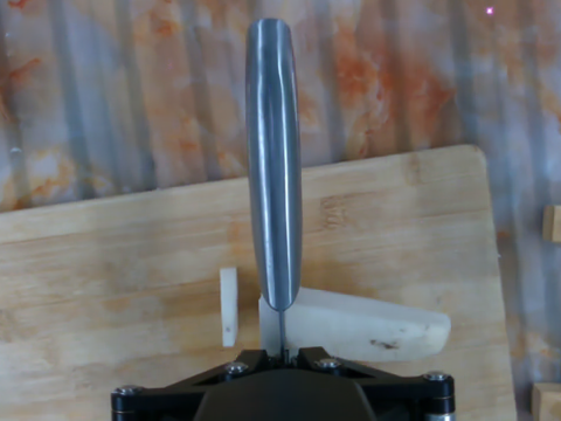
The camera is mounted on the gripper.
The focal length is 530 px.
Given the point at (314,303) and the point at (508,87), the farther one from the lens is the point at (508,87).
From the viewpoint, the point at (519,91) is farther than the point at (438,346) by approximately 6.6 centimetres.
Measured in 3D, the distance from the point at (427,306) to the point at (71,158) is 23.8 centimetres.
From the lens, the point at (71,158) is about 33.6 centimetres away.
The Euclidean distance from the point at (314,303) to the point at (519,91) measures 18.9 centimetres.
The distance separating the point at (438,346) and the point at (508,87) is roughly 16.9 centimetres.
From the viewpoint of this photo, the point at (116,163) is 33.5 centimetres away.
